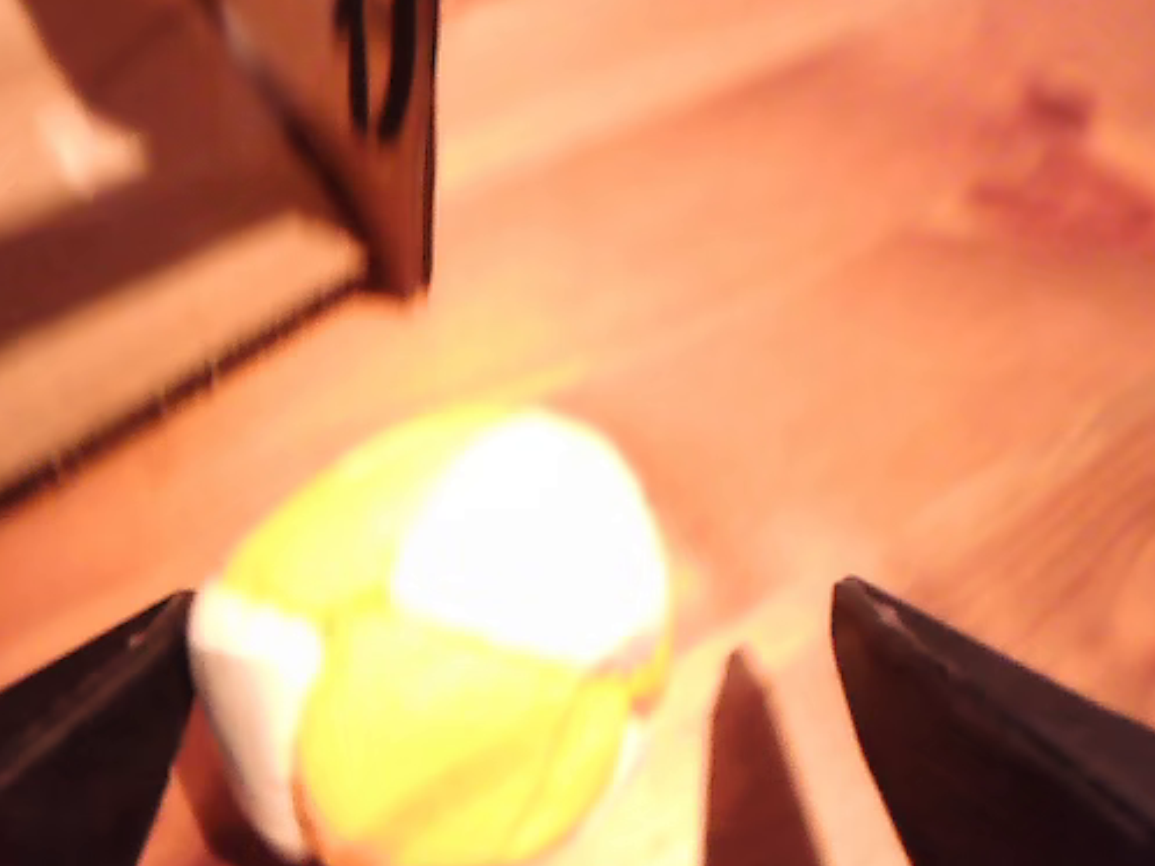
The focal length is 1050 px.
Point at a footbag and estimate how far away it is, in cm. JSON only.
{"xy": [440, 646], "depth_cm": 10.2}
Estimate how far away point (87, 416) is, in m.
0.156
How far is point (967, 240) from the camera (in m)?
0.192
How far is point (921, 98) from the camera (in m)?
0.212
